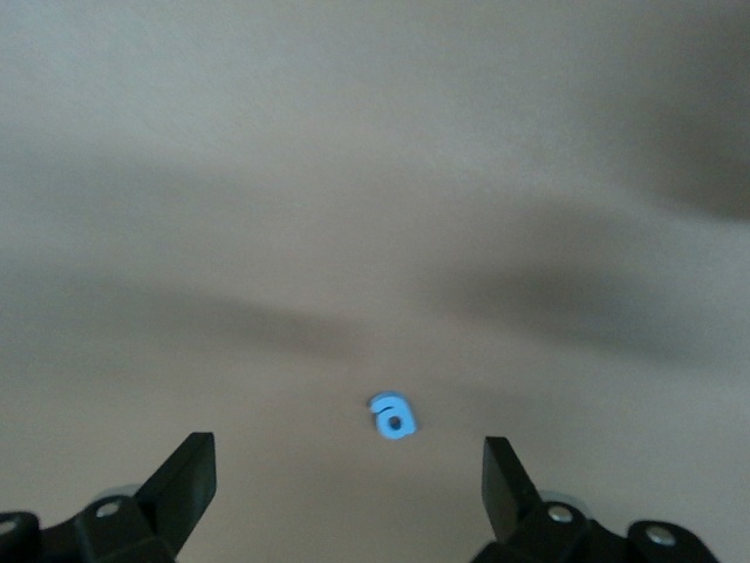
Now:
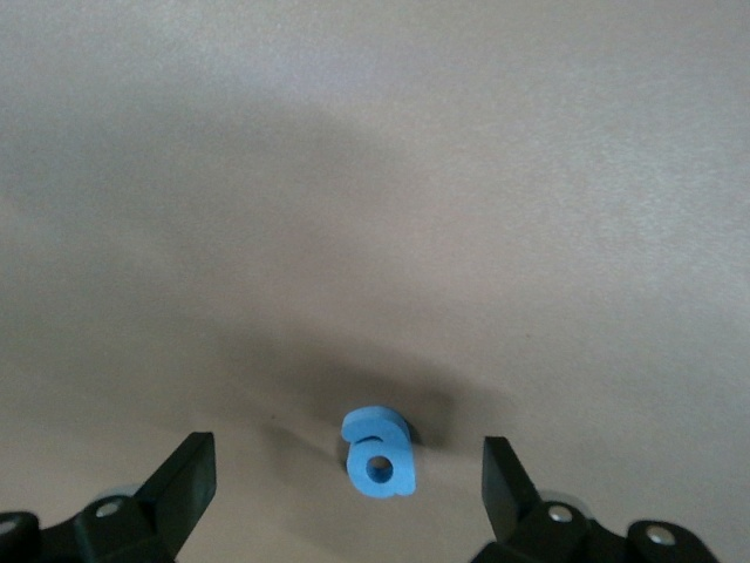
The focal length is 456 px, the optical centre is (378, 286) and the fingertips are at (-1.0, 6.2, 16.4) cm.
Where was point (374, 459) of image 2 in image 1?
[391, 419]
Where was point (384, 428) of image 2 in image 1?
[394, 402]
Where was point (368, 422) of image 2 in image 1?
[385, 401]
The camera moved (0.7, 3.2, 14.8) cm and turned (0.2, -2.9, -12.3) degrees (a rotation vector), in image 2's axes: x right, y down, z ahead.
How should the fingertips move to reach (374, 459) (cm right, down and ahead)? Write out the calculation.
Same point in image 1: (391, 419)
Lens distortion: small
Without the rotation = (391, 419) rotated by (-0.2, 2.9, 12.3) degrees = (385, 423)
Parallax in y = 423 - 459 = -36 px
Pixels from centre = 423 - 286 = 137 px
Depth = (focal length * move down - pixels from centre * move ahead) / parallax = (456 * 3.2 - 137 * 14.8) / (-36) = (1459.2 - 2027.6) / (-36) = -568.4 / (-36) = 15.8 cm
Right of the camera = (x - centre x) * depth / focal length = (374 - 378) * 15.8 / 456 = -0.1 cm
Down from the camera = (y - centre y) * depth / focal length = (459 - 286) * 15.8 / 456 = 6.0 cm
Offset = (right, down, depth) - fingertips = (-0.1, 6.0, 15.8) - (-1.0, 6.2, 16.4) = (0.9, -0.2, -0.6) cm
Between the fingers? yes
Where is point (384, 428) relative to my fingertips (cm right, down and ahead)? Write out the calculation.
Same point in image 1: (394, 402)
Lens distortion: small
Without the rotation = (394, 402) rotated by (-0.2, 2.9, 12.3) degrees = (392, 407)
Parallax in y = 407 - 428 = -21 px
Pixels from centre = 407 - 286 = 121 px
Depth = (focal length * move down - pixels from centre * move ahead) / parallax = (456 * 3.2 - 121 * 14.8) / (-21) = (1459.2 - 1790.8) / (-21) = -331.6 / (-21) = 15.8 cm
Right of the camera = (x - centre x) * depth / focal length = (384 - 378) * 15.8 / 456 = 0.2 cm
Down from the camera = (y - centre y) * depth / focal length = (428 - 286) * 15.8 / 456 = 4.9 cm
Offset = (right, down, depth) - fingertips = (0.2, 4.9, 15.8) - (-1.0, 6.2, 16.4) = (1.2, -1.3, -0.6) cm
Between the fingers? maybe
